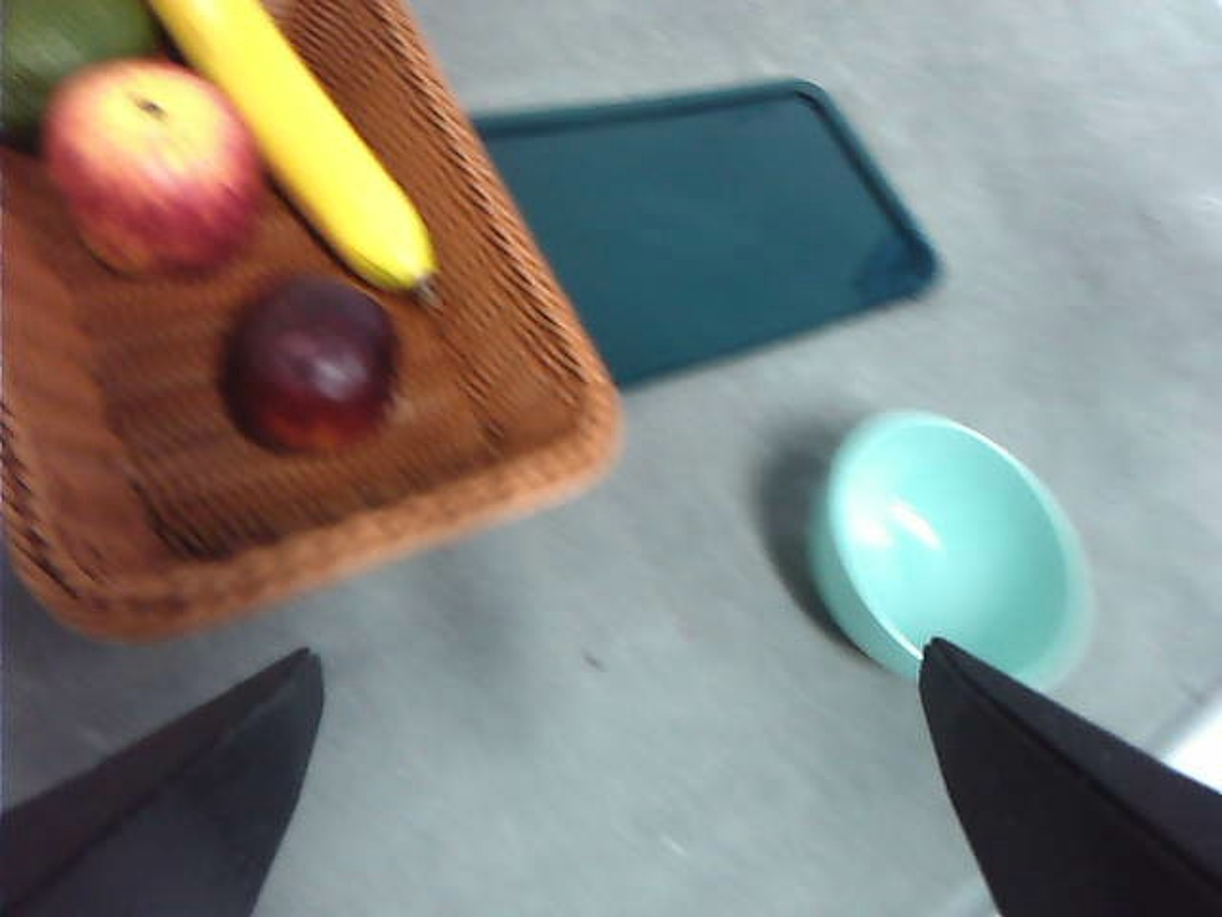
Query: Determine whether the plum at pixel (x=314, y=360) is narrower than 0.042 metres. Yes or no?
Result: no
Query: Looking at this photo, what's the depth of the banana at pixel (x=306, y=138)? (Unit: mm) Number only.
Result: 348
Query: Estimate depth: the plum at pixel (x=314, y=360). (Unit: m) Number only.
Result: 0.289
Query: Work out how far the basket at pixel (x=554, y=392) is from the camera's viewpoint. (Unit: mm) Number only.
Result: 338
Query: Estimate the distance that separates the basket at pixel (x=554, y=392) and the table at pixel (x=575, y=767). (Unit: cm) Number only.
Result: 14.3
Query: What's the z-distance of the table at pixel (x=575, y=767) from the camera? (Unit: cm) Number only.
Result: 32.8
